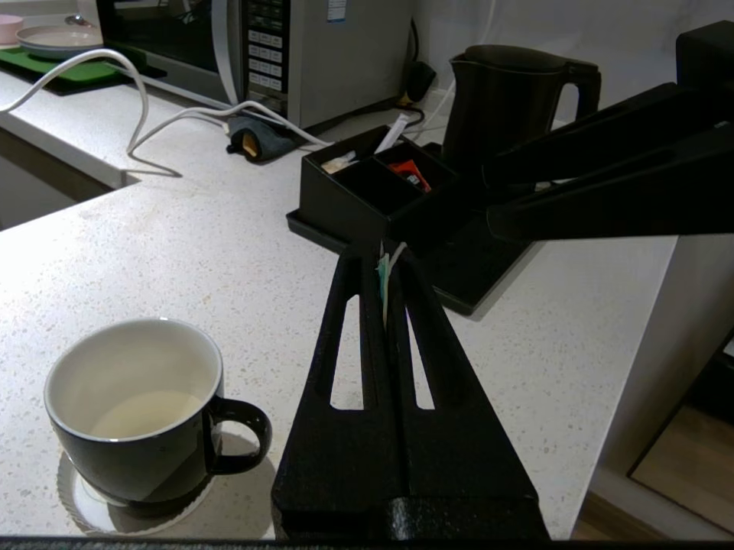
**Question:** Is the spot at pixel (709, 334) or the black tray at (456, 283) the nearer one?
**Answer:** black tray at (456, 283)

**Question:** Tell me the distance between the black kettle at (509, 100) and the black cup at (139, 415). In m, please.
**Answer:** 0.498

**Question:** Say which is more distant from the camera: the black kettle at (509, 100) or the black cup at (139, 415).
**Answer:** black kettle

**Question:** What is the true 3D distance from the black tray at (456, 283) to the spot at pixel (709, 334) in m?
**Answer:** 0.656

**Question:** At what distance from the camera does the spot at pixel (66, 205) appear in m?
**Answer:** 0.822

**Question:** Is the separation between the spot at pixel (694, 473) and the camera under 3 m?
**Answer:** Yes.

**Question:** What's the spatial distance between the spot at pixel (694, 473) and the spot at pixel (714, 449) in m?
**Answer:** 0.118

